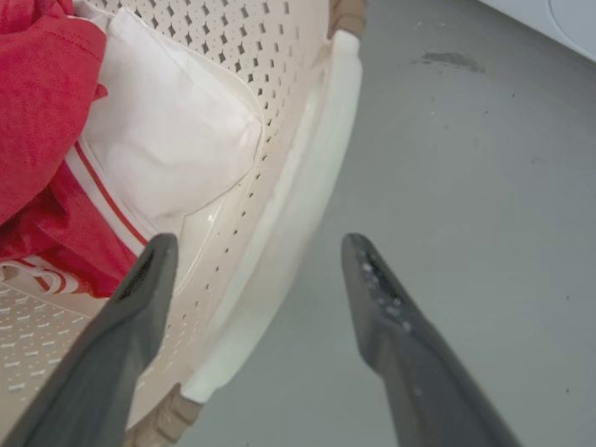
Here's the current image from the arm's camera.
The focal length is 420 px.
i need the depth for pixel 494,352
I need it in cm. Approximately 29.7 cm
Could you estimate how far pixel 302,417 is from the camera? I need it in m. Approximately 0.279 m
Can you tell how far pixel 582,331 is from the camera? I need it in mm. Approximately 305 mm
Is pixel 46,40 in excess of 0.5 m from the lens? No
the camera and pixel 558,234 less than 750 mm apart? Yes
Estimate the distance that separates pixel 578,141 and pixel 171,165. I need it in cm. Approximately 29.1 cm
